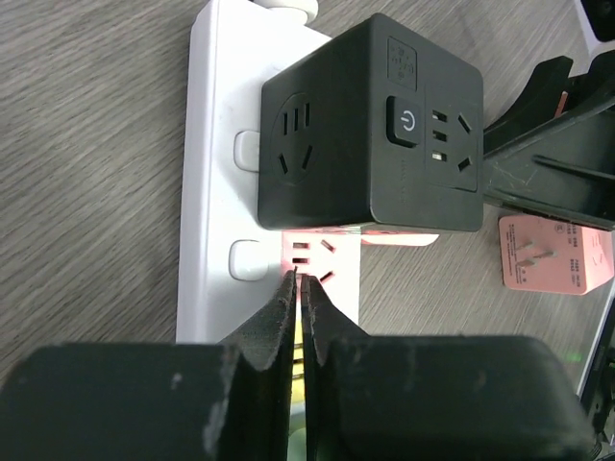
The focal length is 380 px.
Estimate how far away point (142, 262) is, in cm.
14.9
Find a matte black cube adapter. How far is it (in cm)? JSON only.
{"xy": [372, 120], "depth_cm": 10.1}
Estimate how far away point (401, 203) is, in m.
0.106
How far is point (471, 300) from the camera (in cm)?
28.4
